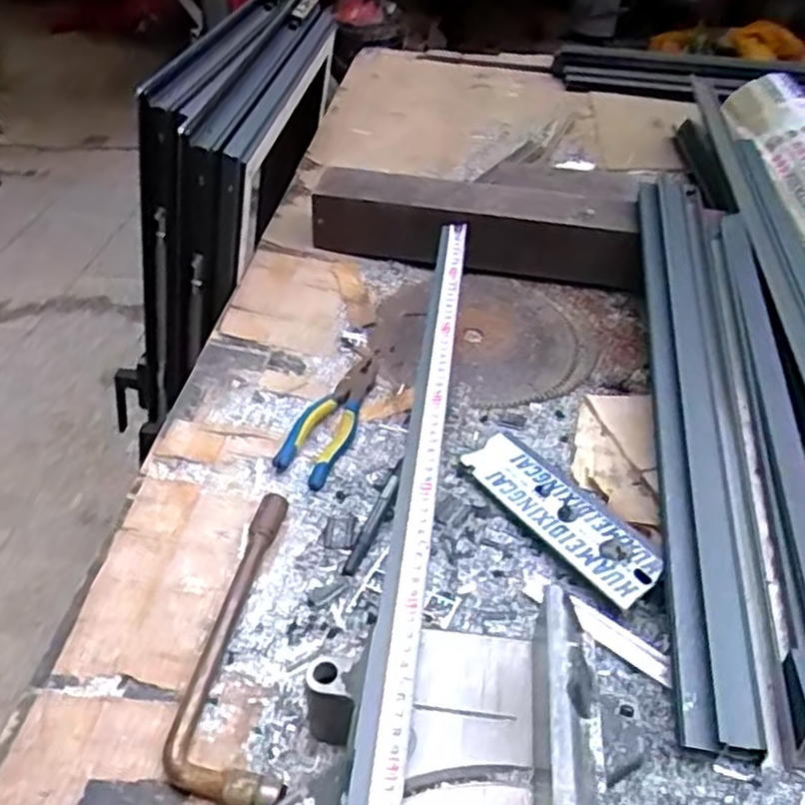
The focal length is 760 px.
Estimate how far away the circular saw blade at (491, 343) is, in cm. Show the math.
Edges: (376, 312), (594, 367)
Actual size across the line of sight ~ 26.6 cm
Apparent size = sqrt((594 - 376)**2 + (367 - 312)**2) = 225 px
Depth = focal length * actual size / apparent size = 760 * 26.6 / 225 = 89.8 cm
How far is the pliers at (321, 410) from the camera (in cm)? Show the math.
Edges: (374, 353), (278, 472)
Actual size across the line of sight ~ 15.6 cm
Apparent size = sqrt((374 - 278)**2 + (472 - 353)**2) = 153 px
Depth = focal length * actual size / apparent size = 760 * 15.6 / 153 = 77.5 cm
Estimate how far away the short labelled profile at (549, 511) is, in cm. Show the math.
Edges: (485, 444), (649, 590)
Actual size across the line of sight ~ 19.4 cm
Apparent size = sqrt((649 - 485)**2 + (590 - 444)**2) = 220 px
Depth = focal length * actual size / apparent size = 760 * 19.4 / 220 = 67.0 cm
